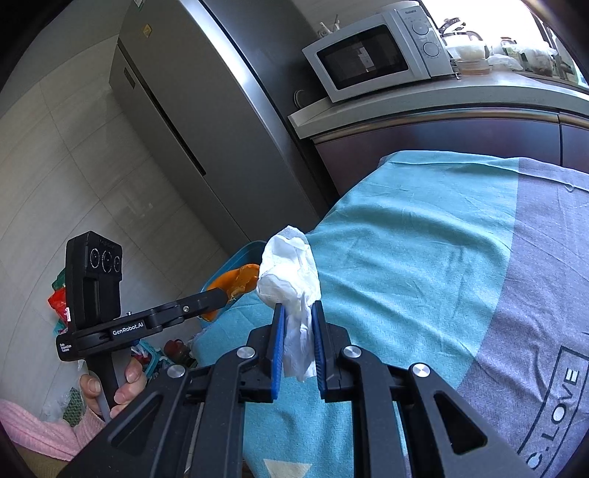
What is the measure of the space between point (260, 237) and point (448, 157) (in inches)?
35.38

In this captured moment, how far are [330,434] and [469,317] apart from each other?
125 millimetres

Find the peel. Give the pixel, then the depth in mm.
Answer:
[237, 279], 188 mm

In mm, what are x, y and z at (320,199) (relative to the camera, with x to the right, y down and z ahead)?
(83, -187, 746)

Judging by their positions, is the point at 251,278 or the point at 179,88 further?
the point at 179,88

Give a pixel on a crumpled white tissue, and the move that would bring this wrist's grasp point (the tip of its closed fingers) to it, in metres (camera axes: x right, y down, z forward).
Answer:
(291, 272), offset (-0.004, -0.026, 0.002)

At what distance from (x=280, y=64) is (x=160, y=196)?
1.000m

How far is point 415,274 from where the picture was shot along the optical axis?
17.1cm

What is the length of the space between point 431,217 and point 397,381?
0.186 metres

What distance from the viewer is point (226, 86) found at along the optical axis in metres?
0.500

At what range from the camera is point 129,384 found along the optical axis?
137 mm

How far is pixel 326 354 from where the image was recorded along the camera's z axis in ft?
0.256

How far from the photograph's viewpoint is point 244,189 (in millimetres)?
843

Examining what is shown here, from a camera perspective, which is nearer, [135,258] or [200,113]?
[200,113]

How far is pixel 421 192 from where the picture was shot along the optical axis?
0.240 meters

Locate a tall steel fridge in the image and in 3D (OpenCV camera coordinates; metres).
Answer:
[205, 110], at (-0.307, -0.490, 0.608)

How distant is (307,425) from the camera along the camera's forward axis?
0.408ft

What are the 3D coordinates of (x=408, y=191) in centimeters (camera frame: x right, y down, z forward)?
(14.1, -7.9, 25.4)

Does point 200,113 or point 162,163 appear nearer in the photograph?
point 200,113

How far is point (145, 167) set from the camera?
1.046 m
